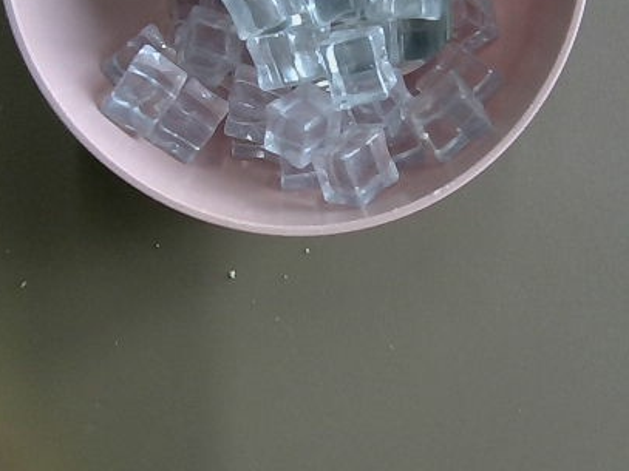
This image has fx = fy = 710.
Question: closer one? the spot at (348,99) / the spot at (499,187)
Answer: spot at (348,99)

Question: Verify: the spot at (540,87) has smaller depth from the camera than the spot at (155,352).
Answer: yes

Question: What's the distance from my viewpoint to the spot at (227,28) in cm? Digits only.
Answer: 27.7

